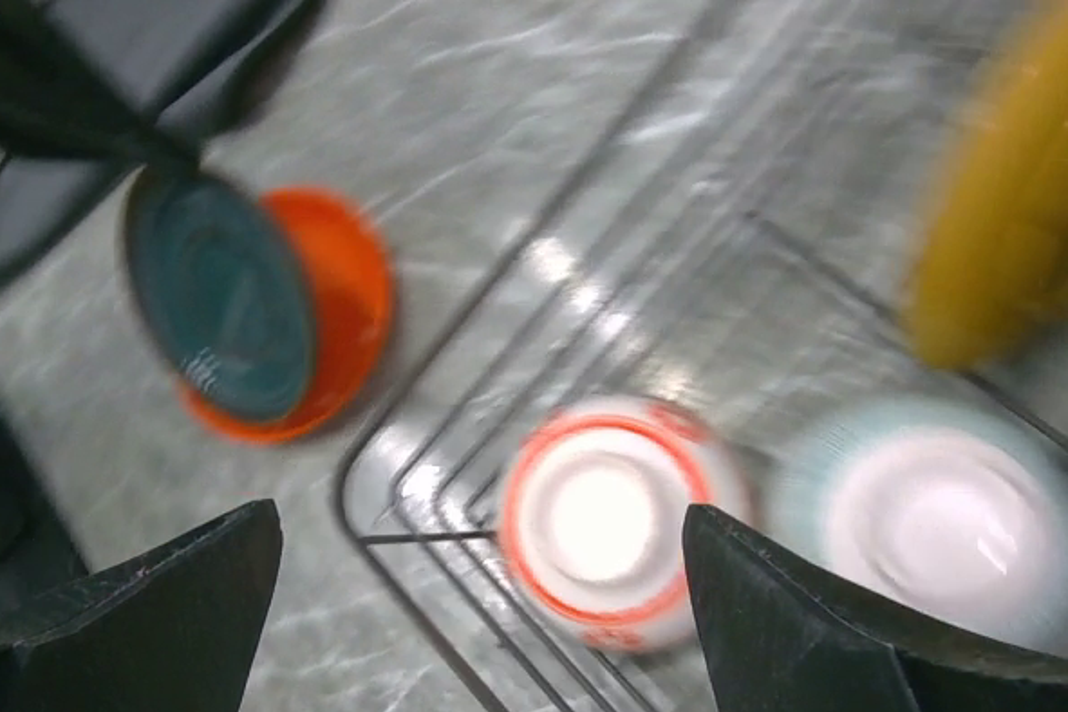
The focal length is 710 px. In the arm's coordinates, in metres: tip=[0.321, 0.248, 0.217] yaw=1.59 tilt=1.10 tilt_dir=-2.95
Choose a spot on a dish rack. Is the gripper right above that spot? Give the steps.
Dish rack: pixel (712, 266)
Where the gripper would land: (599, 539)
Gap right in the picture ≈ 0.042 m
Gap up in the picture ≈ 0.134 m
Picture right, in the arm's axes = (cos(yaw), sin(yaw)) = (cos(1.59), sin(1.59)) = (-0.019, 1.000)
Picture up, in the arm's axes = (-sin(yaw), cos(yaw)) = (-1.000, -0.019)
Move = gap right * picture right + gap up * picture up = 0.042 * (-0.019, 1.000) + 0.134 * (-1.000, -0.019) = (-0.135, 0.039) m
New position = tip + move = (0.321, 0.248) + (-0.135, 0.039) = (0.186, 0.287) m
Length of the move = sqrt((-0.135)^2 + 0.039^2) = 0.141 m
Lined up (within 0.02 m)? 0.141 >= 0.02, so no
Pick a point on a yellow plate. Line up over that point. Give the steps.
Yellow plate: pixel (989, 281)
Where the gripper would land: (599, 539)
Gap right in the picture ≈ 0.129 m
Gap up in the picture ≈ 0.078 m
Picture right, in the arm's axes = (cos(yaw), sin(yaw)) = (cos(1.59), sin(1.59)) = (-0.019, 1.000)
Picture up, in the arm's axes = (-sin(yaw), cos(yaw)) = (-1.000, -0.019)
Move = gap right * picture right + gap up * picture up = 0.129 * (-0.019, 1.000) + 0.078 * (-1.000, -0.019) = (-0.080, 0.128) m
New position = tip + move = (0.321, 0.248) + (-0.080, 0.128) = (0.241, 0.376) m
Length of the move = sqrt((-0.080)^2 + 0.128^2) = 0.151 m
Lined up already (within 0.02 m)? 0.151 >= 0.02, so no
